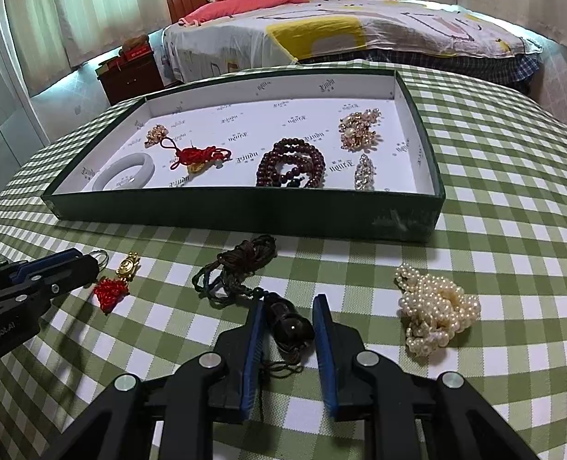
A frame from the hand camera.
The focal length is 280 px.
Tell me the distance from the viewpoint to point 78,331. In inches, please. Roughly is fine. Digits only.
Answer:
5
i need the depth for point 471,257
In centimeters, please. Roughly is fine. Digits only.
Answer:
13
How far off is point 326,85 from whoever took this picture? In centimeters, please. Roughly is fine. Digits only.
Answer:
28
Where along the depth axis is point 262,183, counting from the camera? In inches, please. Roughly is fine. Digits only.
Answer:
7
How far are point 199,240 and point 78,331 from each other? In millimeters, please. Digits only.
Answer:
103
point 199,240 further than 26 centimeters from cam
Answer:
No.
